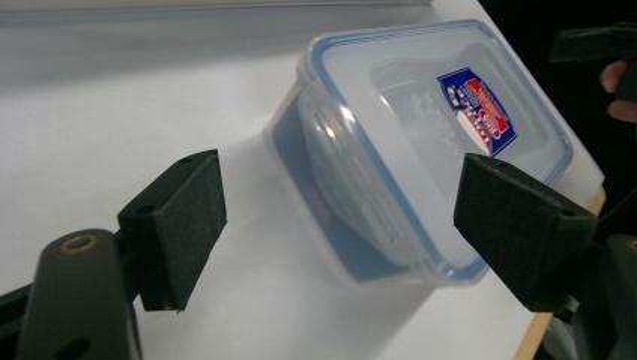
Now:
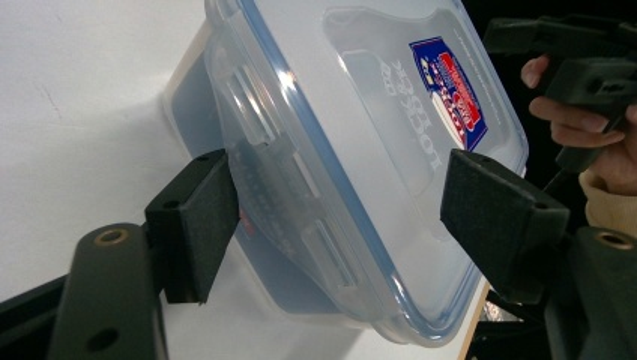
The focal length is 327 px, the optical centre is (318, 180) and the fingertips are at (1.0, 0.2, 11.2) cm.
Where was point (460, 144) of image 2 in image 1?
[485, 149]
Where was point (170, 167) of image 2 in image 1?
[271, 176]
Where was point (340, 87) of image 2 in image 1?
[383, 115]
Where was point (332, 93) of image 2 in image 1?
[379, 120]
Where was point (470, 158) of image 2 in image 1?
[487, 162]
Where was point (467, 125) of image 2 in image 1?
[494, 134]
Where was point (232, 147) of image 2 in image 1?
[315, 159]
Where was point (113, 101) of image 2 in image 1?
[236, 135]
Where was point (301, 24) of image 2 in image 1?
[357, 78]
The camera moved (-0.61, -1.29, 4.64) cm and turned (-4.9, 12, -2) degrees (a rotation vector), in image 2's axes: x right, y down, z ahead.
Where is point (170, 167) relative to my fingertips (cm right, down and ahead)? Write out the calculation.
Match in image 1: (271, 176)
Lens distortion: small
With the camera's turn undone = (271, 176) rotated by (4.9, -12, 2) degrees = (198, 144)
Parallax in x = 198 − 170 = 28 px
Pixels from centre = 198 − 318 = -120 px
Depth = (focal length × move right − pixels from centre × move ahead) / parallax = (327 × (-0.61) − (-120) × 4.64) / 28 = (-199.47 − (-556.8)) / 28 = 357.33 / 28 = 12.8 cm
Right of the camera = (x − centre x) × depth / focal length = (170 − 318) × 12.8 / 327 = -5.8 cm
Down from the camera = (y − centre y) × depth / focal length = (167 − 180) × 12.8 / 327 = -0.5 cm
From the fingertips = (right, down, depth) − fingertips = (-5.8, -0.5, 12.8) − (1.0, 0.2, 11.2) = (-6.8, -0.7, 1.6) cm
Between the fingers? no
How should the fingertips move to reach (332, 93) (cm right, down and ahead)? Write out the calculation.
Match in image 1: (379, 120)
Lens distortion: small
With the camera's turn undone = (379, 120) rotated by (4.9, -12, 2) degrees = (313, 93)
Parallax in x = 313 − 332 = -19 px
Pixels from centre = 313 − 318 = -5 px
Depth = (focal length × move right − pixels from centre × move ahead) / parallax = (327 × (-0.61) − (-5) × 4.64) / (-19) = (-199.47 − (-23.2)) / (-19) = -176.27 / (-19) = 9.3 cm
Right of the camera = (x − centre x) × depth / focal length = (332 − 318) × 9.3 / 327 = 0.4 cm
Down from the camera = (y − centre y) × depth / focal length = (93 − 180) × 9.3 / 327 = -2.5 cm
From the fingertips = (right, down, depth) − fingertips = (0.4, -2.5, 9.3) − (1.0, 0.2, 11.2) = (-0.6, -2.7, -1.9) cm
Between the fingers? no
